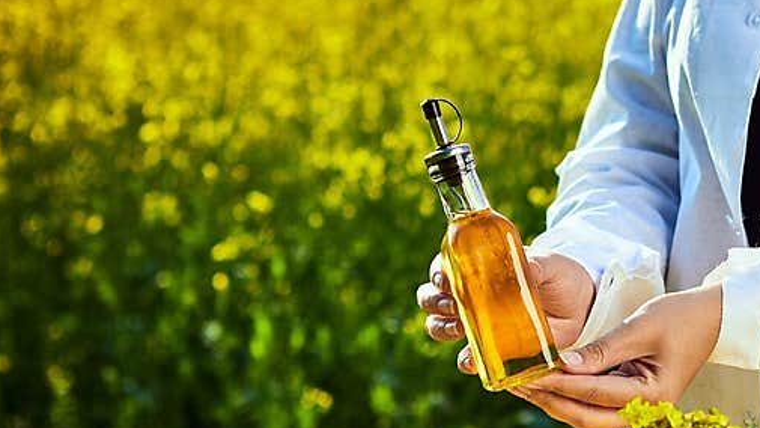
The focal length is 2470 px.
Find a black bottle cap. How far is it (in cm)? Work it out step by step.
Pixel: (446, 145)
Edge pixels: (435, 98), (453, 183)
Apparent size = sqrt((453 - 435)**2 + (183 - 98)**2) = 87 px
Actual size ~ 6.7 cm
Depth = focal length * actual size / apparent size = 2470 * 6.7 / 87 = 190.2 cm
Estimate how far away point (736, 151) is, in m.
2.432
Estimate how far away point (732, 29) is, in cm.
243.0
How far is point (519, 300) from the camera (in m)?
2.066
